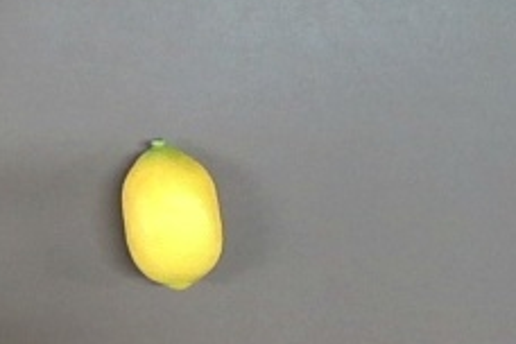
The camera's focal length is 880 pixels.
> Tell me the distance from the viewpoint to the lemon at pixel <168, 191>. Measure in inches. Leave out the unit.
20.7
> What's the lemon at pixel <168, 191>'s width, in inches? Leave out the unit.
2.3
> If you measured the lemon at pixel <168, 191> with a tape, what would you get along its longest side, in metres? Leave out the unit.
0.089
